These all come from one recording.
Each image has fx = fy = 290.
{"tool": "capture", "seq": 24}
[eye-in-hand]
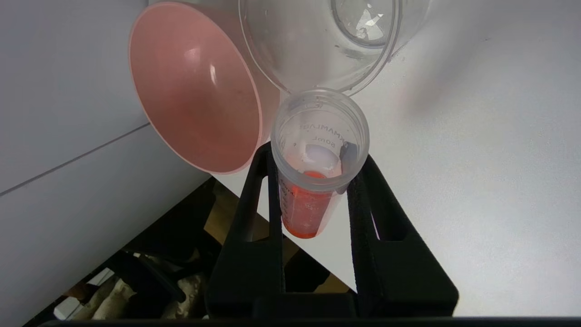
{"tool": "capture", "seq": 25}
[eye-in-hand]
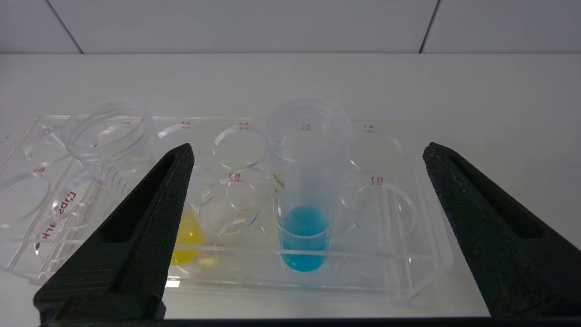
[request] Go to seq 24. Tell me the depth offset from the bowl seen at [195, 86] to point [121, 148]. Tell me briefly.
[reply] 5.1 in farther.
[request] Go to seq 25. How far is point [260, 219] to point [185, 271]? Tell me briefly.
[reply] Roughly 2.4 in.
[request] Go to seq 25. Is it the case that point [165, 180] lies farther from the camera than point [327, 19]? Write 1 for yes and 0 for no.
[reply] 0
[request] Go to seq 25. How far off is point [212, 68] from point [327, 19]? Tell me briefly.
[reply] About 5.5 in.
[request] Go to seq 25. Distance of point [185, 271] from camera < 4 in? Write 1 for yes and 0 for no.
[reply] 0
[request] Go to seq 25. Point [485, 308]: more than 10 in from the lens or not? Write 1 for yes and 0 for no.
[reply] 0
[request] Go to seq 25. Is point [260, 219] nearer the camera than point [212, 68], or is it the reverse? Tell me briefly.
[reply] I'd say point [260, 219].
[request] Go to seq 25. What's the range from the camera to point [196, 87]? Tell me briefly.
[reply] It's 12.4 in away.
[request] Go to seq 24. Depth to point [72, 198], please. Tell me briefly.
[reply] About 16.4 in.
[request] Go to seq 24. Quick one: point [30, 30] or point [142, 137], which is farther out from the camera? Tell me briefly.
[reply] Point [142, 137] is more distant.
